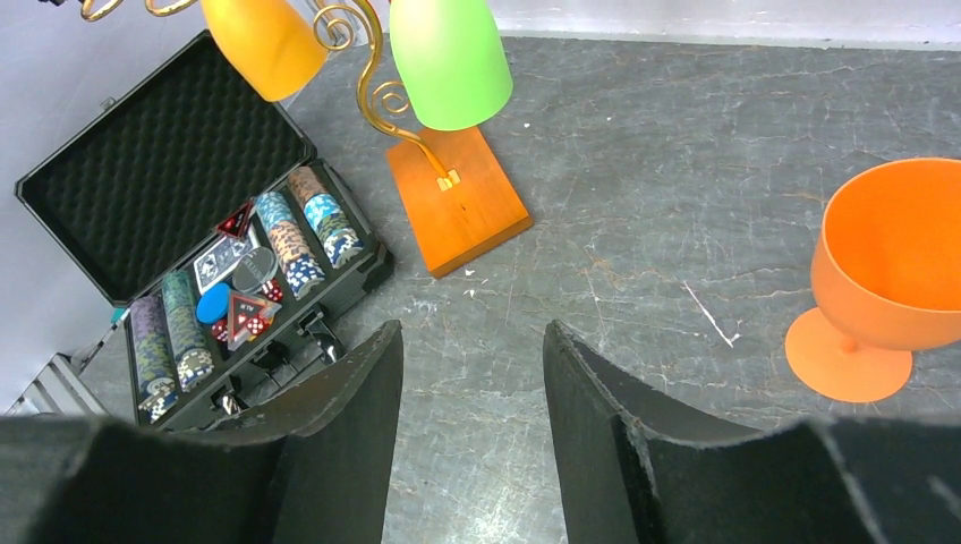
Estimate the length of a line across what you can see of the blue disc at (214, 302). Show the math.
Physical size ≈ 4.9 cm
Opposite edges: (207, 323), (221, 282)
Size in pixels = √((221 - 207)² + (323 - 282)²) = 43 px
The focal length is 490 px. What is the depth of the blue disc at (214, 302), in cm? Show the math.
Distance from the camera = focal length · physical size / size in pixels = 490 · 4.9 / 43 = 55.8 cm
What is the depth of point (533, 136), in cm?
57.8
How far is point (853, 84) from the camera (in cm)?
45.4
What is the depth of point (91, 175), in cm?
62.6
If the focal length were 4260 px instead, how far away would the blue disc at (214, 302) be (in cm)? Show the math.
Distance from the camera = focal length · physical size / size in pixels = 4260 · 4.9 / 43 = 485.4 cm
